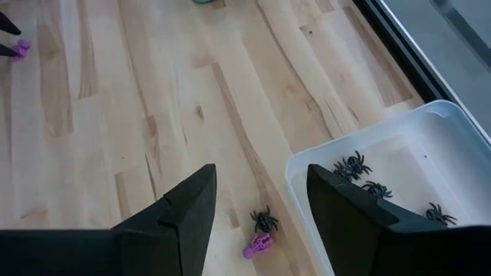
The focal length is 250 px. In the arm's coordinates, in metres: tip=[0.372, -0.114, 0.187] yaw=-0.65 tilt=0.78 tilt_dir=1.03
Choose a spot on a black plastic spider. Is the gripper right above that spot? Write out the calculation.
Black plastic spider: at (265, 221)
Where the gripper would land: (269, 219)
Gap right in the image ~ -0.005 m
Gap up in the image ~ -0.001 m
Image right, in the arm's axes = (cos(yaw), sin(yaw)) = (cos(-0.65), sin(-0.65)) = (0.796, -0.605)
Image up, in the arm's axes = (-sin(yaw), cos(yaw)) = (0.605, 0.796)
Move = gap right * image right + gap up * image up = -0.005 * (0.796, -0.605) + (-0.001) * (0.605, 0.796) = (-0.005, 0.002) m
New position = tip + move = (0.372, -0.114) + (-0.005, 0.002) = (0.367, -0.112) m
Distance to move = sqrt((-0.005)**2 + 0.002**2) = 0.005 m
Lined up (within 0.02 m)? 0.005 < 0.02, so yes
